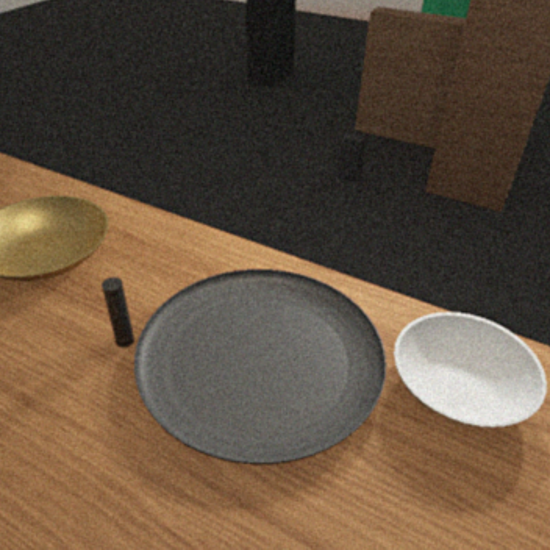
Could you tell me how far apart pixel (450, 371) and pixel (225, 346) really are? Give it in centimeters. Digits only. 23.4
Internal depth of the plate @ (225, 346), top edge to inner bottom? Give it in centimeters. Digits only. 1.7
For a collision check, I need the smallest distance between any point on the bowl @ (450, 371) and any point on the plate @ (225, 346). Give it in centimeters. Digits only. 1.1
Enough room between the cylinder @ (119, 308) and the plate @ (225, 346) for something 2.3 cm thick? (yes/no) no
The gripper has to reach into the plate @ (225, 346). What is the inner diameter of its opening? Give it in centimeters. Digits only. 25.2
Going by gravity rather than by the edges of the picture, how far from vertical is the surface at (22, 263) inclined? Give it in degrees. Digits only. 89
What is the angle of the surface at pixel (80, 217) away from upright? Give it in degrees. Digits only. 47
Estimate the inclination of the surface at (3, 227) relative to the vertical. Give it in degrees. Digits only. 45
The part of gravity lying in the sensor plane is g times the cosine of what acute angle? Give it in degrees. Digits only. 41
